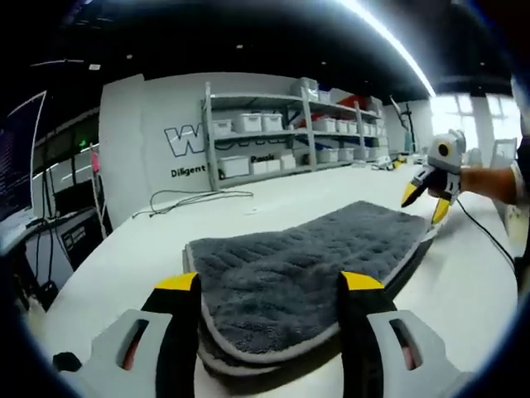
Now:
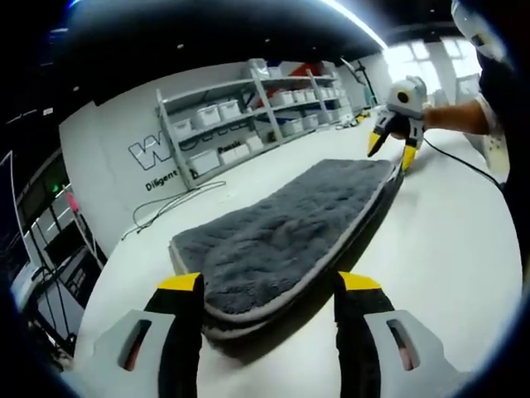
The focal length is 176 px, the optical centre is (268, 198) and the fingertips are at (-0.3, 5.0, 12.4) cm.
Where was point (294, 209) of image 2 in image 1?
[326, 249]
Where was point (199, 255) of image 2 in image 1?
[216, 272]
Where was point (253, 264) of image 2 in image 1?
[276, 301]
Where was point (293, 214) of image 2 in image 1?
[325, 255]
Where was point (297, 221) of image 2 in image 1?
[330, 265]
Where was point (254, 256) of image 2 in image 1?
[278, 293]
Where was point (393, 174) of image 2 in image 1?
[429, 235]
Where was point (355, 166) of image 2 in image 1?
[391, 216]
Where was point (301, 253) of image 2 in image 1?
[329, 301]
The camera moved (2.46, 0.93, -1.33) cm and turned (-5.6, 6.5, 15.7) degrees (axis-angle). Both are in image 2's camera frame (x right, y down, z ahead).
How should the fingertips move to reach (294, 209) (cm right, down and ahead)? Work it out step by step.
Match in image 1: (326, 249)
Lens distortion: too large to triangulate
Depth ≈ 20.5 cm
Right of the camera = (x - centre x) · depth / focal length = (294 - 268) · 20.5 / 176 = 3.0 cm
Down from the camera = (y - centre y) · depth / focal length = (209 - 198) · 20.5 / 176 = 1.3 cm
From the fingertips = (right, down, depth) - fingertips = (3.0, 1.3, 20.5) - (-0.3, 5.0, 12.4) = (3.3, -3.7, 8.1) cm
Between the fingers? no
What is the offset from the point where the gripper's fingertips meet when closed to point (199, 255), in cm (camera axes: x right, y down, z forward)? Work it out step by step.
Match in image 1: (216, 272)
Lens distortion: too large to triangulate
Depth ≈ 16.0 cm
Right of the camera ≈ -6.8 cm
Down from the camera ≈ 5.7 cm
From the fingertips = (right, down, depth) - fingertips = (-6.8, 5.7, 16.0) - (-0.3, 5.0, 12.4) = (-6.5, 0.7, 3.6) cm
Between the fingers? no
